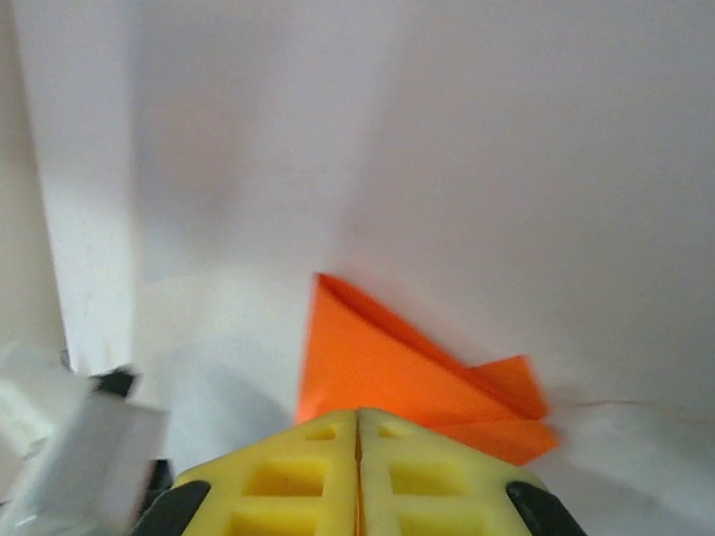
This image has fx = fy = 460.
**Question:** What's the z-distance of the spot at pixel (x=609, y=506) from the camera?
A. 6.5 cm B. 2.7 cm C. 10.0 cm D. 4.2 cm
**Answer:** C

**Question:** What's the distance to the spot at pixel (x=518, y=279) from the camera position?
A. 3.3 cm B. 10.7 cm C. 19.1 cm D. 5.9 cm
**Answer:** B

**Question:** Taking the spot at pixel (x=637, y=425) as the reference, how far behind it is the spot at pixel (x=69, y=334) in depth?
A. 107.9 cm B. 50.6 cm
**Answer:** B

**Question:** How far apart are the spot at pixel (x=69, y=334) and the spot at pixel (x=637, y=425) in real space, point to point?
A. 142.7 cm B. 67.2 cm
**Answer:** B

**Question:** depth from camera for the spot at pixel (x=675, y=96)
A. 4.1 cm B. 2.1 cm C. 1.1 cm D. 7.9 cm
**Answer:** D

**Question:** Is the camera more than 5 cm away from the spot at pixel (x=695, y=81)?
A. Yes B. No
**Answer:** A

**Question:** From where this photo was taken, how far away is the spot at pixel (x=662, y=8)?
A. 7.8 cm B. 4.9 cm C. 19.8 cm D. 12.5 cm
**Answer:** A

